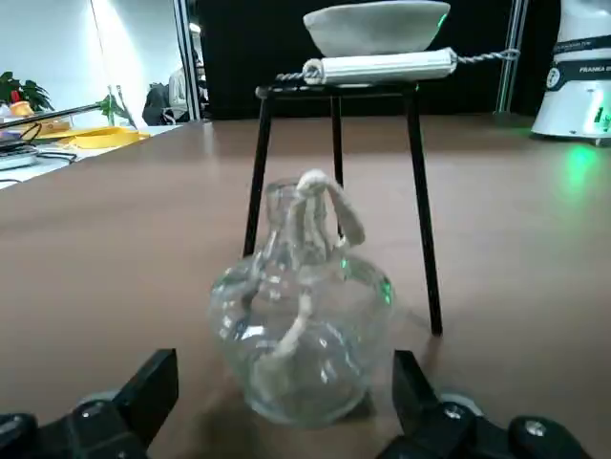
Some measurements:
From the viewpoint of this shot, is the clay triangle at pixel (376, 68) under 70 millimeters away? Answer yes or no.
No.
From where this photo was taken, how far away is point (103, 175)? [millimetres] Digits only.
598
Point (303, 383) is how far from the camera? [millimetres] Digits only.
140
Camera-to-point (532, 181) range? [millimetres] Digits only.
477
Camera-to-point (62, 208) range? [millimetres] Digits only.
433
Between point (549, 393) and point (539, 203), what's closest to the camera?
point (549, 393)
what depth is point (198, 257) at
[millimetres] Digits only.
299
